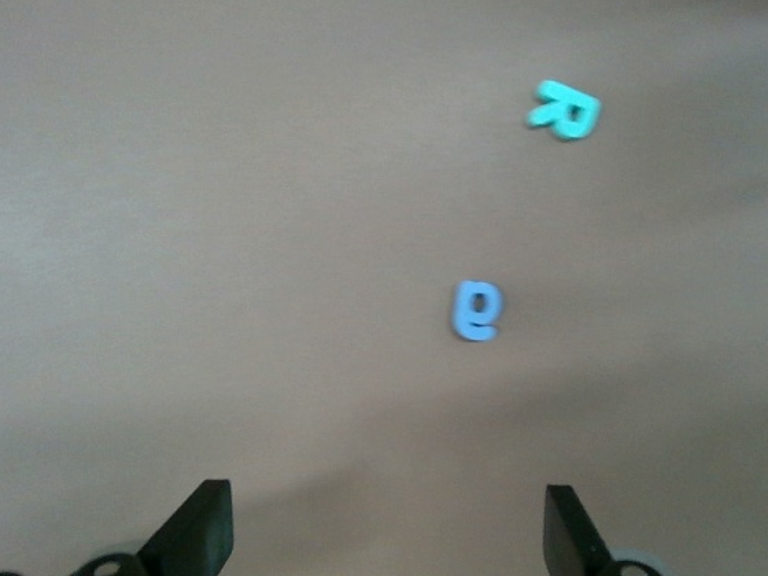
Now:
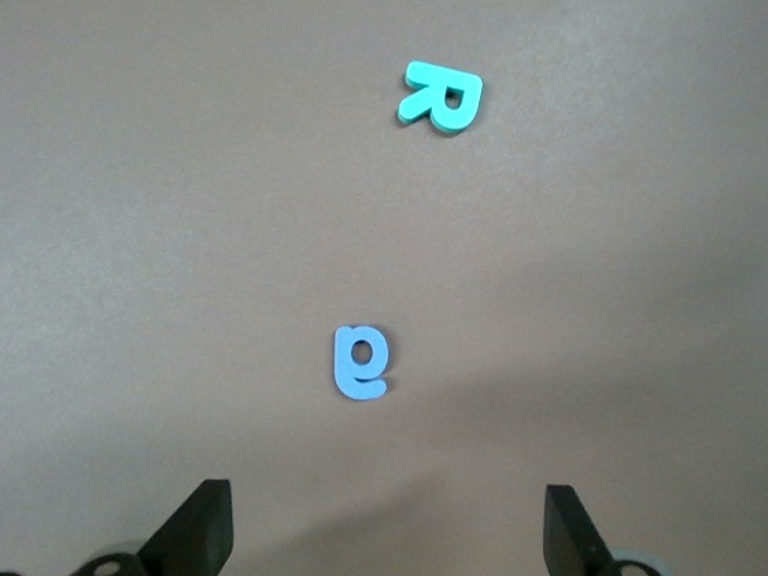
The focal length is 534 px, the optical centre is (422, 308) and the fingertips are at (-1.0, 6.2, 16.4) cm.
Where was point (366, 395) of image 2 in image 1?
[479, 337]
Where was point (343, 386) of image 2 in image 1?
[459, 328]
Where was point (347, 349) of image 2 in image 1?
[466, 298]
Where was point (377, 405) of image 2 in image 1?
[483, 346]
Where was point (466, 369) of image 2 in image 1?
[557, 326]
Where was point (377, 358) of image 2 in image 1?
[492, 308]
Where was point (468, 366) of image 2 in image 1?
[559, 324]
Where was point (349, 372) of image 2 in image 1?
[465, 317]
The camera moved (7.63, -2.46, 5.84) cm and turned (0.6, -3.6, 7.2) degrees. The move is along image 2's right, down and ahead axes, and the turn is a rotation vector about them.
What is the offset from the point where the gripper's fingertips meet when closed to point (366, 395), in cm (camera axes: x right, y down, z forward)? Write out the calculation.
Same point in image 1: (479, 337)
Lens distortion: small
With the camera's turn undone = (479, 337) rotated by (-0.6, 3.6, -7.2) degrees = (517, 333)
Shift in x = 517 - 366 = 151 px
Pixels from centre = 517 - 422 = 95 px
Depth = (focal length * move right - pixels from centre * move ahead) / shift = (534 * 7.63 - 95 * 5.84) / 151 = (4074.42 - 554.8) / 151 = 3519.62 / 151 = 23.3 cm
Right of the camera = (x - centre x) * depth / focal length = (366 - 422) * 23.3 / 534 = -2.4 cm
Down from the camera = (y - centre y) * depth / focal length = (395 - 308) * 23.3 / 534 = 3.8 cm
From the fingertips = (right, down, depth) - fingertips = (-2.4, 3.8, 23.3) - (-1.0, 6.2, 16.4) = (-1.4, -2.4, 6.9) cm
Between the fingers? no
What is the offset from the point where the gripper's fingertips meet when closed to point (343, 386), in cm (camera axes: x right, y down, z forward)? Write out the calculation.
Same point in image 1: (459, 328)
Lens distortion: small
With the camera's turn undone = (459, 328) rotated by (-0.6, 3.6, -7.2) degrees = (495, 327)
Shift in x = 495 - 343 = 152 px
Pixels from centre = 495 - 422 = 73 px
Depth = (focal length * move right - pixels from centre * move ahead) / shift = (534 * 7.63 - 73 * 5.84) / 152 = (4074.42 - 426.32) / 152 = 3648.1 / 152 = 24.0 cm
Right of the camera = (x - centre x) * depth / focal length = (343 - 422) * 24.0 / 534 = -3.6 cm
Down from the camera = (y - centre y) * depth / focal length = (386 - 308) * 24.0 / 534 = 3.5 cm
From the fingertips = (right, down, depth) - fingertips = (-3.6, 3.5, 24.0) - (-1.0, 6.2, 16.4) = (-2.6, -2.7, 7.6) cm
Between the fingers? no
